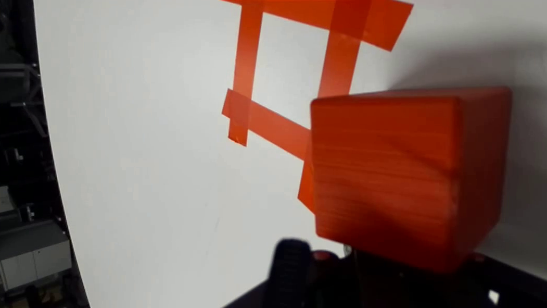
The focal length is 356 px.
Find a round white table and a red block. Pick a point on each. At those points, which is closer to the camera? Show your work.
Round white table: pixel (143, 209), depth ≈ 36.6 cm
Red block: pixel (410, 177), depth ≈ 10.1 cm
Depths: 10.1 < 36.6
Closer: red block
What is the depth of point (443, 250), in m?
0.100
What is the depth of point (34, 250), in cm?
401.3
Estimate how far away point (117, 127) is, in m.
0.360
